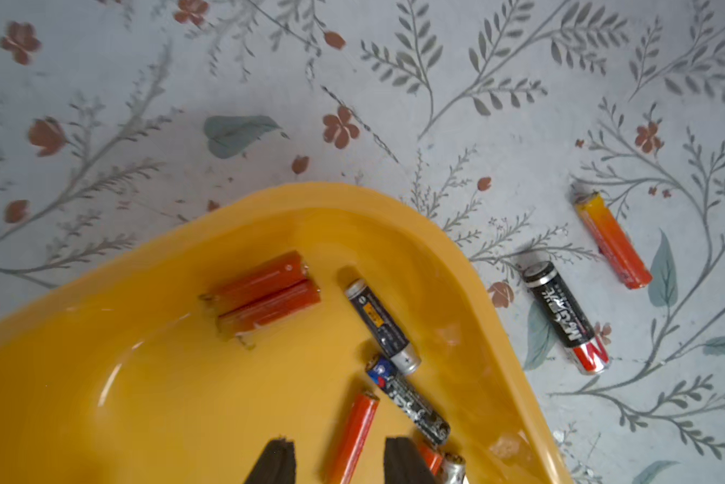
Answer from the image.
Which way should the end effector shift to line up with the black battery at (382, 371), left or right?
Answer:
I'm going with right.
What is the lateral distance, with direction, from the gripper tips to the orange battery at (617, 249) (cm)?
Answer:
Estimate: 11.5 cm to the right.
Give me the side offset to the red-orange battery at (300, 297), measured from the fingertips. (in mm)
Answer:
Close to 20 mm to the left.
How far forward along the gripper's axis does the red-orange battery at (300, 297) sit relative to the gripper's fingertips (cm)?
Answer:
Roughly 6.0 cm ahead of the tips.
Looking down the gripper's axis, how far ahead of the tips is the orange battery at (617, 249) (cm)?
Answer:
It's 7.7 cm.
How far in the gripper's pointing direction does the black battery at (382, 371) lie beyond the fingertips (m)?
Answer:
0.050 m or so.
